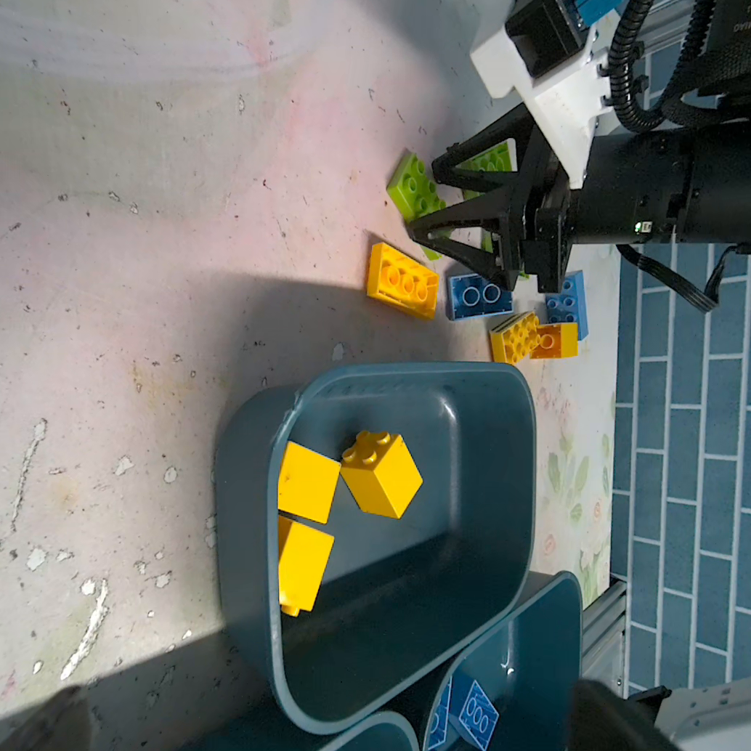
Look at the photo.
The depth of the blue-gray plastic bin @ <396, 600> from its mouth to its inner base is 6.4 cm.
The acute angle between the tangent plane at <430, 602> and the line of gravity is 8 deg.
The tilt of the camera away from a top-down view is 49 deg.
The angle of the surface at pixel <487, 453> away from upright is 10 deg.
